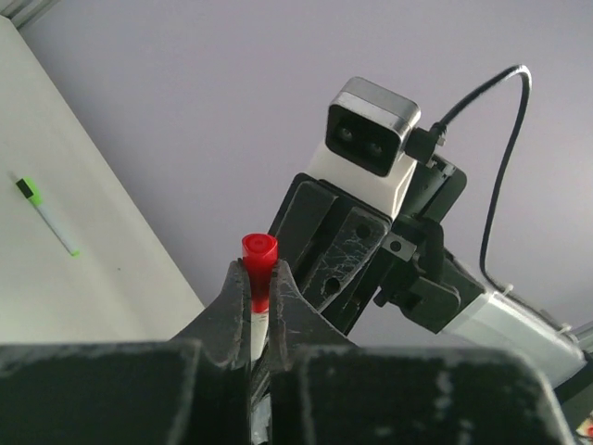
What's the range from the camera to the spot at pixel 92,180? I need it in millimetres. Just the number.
588

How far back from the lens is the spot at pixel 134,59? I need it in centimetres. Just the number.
68.3

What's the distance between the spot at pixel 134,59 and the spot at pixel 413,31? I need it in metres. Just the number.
0.481

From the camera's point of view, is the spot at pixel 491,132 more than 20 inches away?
yes

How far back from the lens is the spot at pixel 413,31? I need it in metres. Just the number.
0.674

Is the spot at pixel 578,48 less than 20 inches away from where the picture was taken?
no

